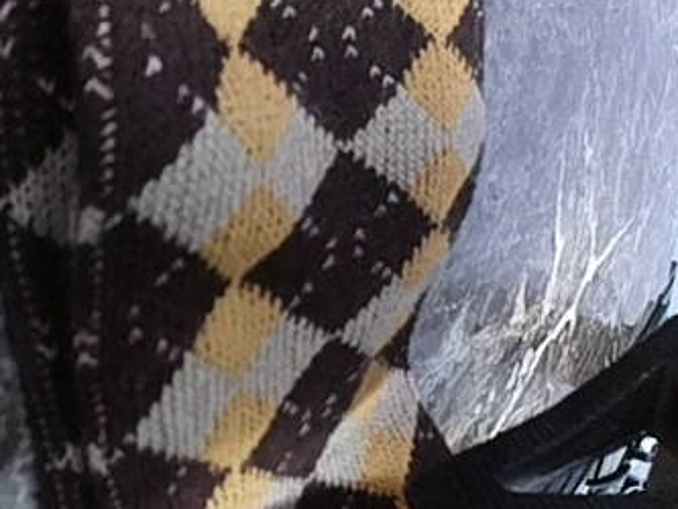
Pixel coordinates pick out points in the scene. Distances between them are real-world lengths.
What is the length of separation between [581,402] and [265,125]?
0.076m

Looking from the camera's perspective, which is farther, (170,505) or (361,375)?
(361,375)

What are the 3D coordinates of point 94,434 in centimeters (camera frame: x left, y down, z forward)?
(2.8, 2.1, 7.5)

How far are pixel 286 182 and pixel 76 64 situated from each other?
0.036 meters

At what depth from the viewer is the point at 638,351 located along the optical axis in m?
0.130

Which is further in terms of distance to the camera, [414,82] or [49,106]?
[414,82]

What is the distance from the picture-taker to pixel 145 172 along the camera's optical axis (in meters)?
0.073

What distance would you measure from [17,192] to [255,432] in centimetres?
5.0

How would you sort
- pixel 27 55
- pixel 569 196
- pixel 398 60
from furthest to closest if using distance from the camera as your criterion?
pixel 569 196 → pixel 398 60 → pixel 27 55

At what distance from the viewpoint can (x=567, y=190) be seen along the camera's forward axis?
24.7 centimetres

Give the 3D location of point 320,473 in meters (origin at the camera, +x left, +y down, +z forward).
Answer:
(0.002, 0.036, 0.111)

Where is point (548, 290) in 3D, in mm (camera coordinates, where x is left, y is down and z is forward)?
(-78, 12, 252)

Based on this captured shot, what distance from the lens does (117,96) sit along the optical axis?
2.64 inches

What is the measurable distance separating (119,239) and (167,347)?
1.6 centimetres

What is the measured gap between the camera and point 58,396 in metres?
0.073

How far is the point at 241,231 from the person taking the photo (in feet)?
0.286

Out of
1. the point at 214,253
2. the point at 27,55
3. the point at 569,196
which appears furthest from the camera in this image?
the point at 569,196

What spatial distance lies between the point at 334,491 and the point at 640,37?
0.994ft

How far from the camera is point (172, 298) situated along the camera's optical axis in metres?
0.080

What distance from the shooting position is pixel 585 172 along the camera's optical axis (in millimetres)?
266

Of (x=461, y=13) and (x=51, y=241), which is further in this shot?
(x=461, y=13)

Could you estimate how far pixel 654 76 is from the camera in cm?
37.8
